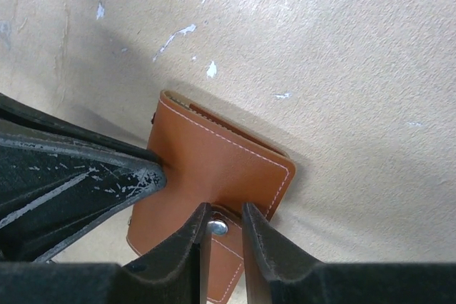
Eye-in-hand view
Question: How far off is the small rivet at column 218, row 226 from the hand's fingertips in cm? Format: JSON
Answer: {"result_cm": 1.4}

